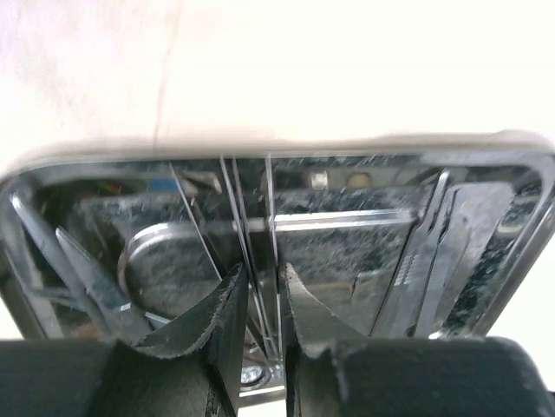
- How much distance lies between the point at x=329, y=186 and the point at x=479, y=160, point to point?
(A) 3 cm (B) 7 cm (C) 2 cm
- B
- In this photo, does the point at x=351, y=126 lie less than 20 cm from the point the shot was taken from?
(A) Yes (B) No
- A
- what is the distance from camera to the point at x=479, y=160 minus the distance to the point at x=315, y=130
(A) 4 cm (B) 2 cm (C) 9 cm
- B
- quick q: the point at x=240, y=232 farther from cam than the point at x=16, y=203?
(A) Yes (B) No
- A
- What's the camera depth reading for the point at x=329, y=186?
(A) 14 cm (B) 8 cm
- A
